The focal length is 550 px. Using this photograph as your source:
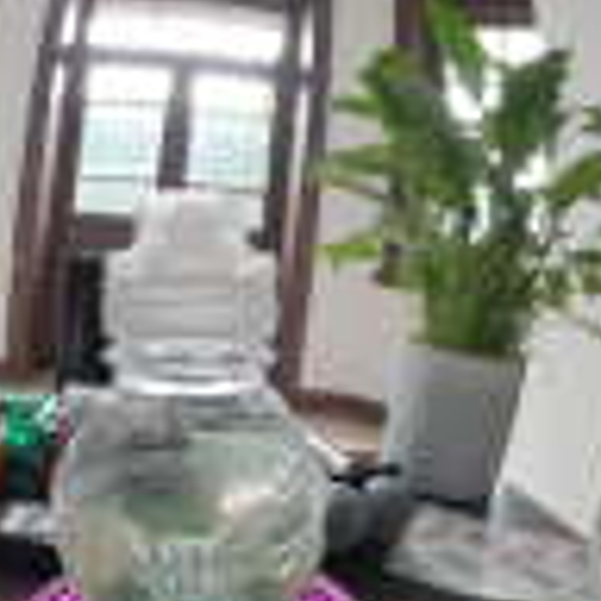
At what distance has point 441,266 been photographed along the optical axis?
23.73 inches

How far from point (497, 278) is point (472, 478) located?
0.216 metres

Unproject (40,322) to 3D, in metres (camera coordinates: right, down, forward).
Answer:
(-1.728, 0.131, 3.375)

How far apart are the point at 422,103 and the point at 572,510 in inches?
39.72

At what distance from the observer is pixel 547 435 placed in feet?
4.133

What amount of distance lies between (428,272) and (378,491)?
25.7 cm

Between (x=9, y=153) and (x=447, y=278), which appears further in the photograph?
(x=9, y=153)

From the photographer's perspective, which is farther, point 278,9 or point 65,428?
point 278,9

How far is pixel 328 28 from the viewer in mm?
3359

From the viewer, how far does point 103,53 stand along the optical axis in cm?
334.7

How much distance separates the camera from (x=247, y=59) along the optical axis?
3.548 metres

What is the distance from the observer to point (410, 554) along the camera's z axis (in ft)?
1.397

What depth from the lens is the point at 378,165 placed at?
0.735m

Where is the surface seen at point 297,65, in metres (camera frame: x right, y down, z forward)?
(0.040, -1.637, 3.589)

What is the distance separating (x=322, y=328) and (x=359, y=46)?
1908 mm

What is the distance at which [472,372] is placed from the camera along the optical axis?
1.779 feet

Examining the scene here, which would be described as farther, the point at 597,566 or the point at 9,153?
the point at 9,153

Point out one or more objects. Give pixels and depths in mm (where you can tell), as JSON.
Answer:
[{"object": "dark-framed door", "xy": [172, 97], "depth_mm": 3488}, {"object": "clear bottle", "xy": [184, 522]}]
